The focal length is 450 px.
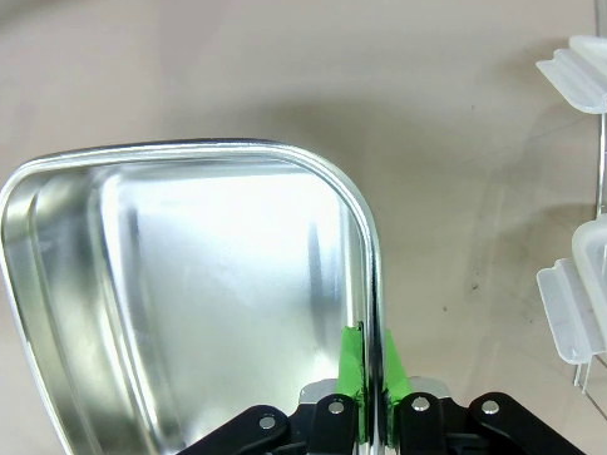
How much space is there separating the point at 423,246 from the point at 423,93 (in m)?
0.100

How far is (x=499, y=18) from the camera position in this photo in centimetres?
24.9

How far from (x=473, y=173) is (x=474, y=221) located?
0.105ft

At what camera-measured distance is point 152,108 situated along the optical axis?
0.986 ft

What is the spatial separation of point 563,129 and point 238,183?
0.703ft

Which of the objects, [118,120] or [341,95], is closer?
[341,95]

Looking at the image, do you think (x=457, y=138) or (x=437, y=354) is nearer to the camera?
(x=457, y=138)

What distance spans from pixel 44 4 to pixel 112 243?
0.661 feet

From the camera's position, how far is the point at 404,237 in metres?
0.296

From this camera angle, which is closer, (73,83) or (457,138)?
(457,138)

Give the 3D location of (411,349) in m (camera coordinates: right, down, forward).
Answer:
(0.078, 0.089, 0.316)

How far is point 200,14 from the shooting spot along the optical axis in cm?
27.9

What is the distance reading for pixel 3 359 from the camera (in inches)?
15.54

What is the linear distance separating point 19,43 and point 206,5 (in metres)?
0.173

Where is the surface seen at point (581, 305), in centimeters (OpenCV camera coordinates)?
(13.6, 4.0, 19.3)

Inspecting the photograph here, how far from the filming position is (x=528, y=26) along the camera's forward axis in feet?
0.811

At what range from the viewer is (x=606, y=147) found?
0.257 meters

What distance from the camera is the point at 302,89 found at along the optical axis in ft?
0.925

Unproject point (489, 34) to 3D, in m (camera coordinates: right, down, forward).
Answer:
(0.116, -0.123, 0.253)

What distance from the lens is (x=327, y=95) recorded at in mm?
280

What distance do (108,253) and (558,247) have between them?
315 mm
